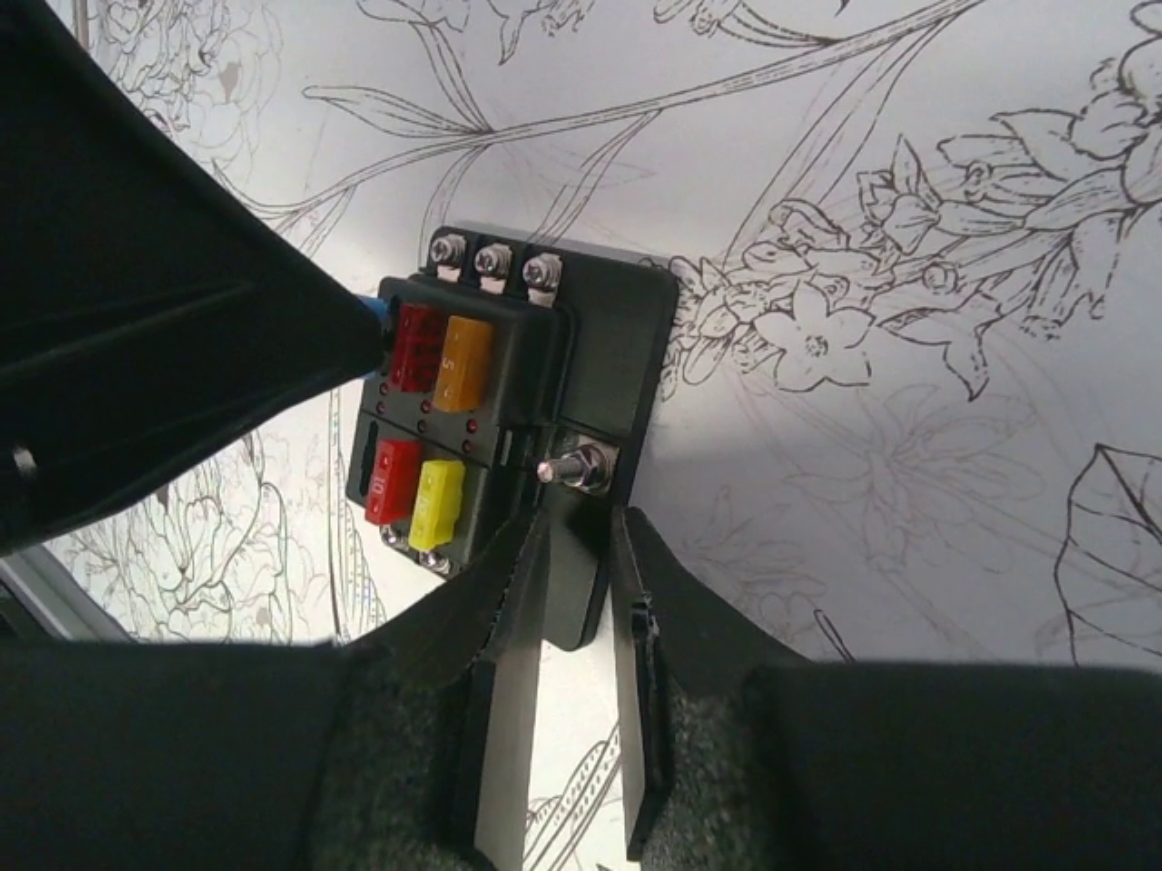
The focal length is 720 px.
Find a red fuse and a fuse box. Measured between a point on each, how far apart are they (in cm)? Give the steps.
Red fuse: at (393, 489), depth ≈ 15.9 cm
Fuse box: at (511, 400), depth ≈ 14.8 cm
Gap across the image ≈ 3.4 cm
Depth gap = 15.9 − 14.8 = 1.1 cm
Total distance = √(gap across the image² + depth gap²) = √(3.4² + 1.1²) = 3.6 cm
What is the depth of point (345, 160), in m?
0.206
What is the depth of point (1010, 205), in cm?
11.1
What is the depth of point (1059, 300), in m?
0.108
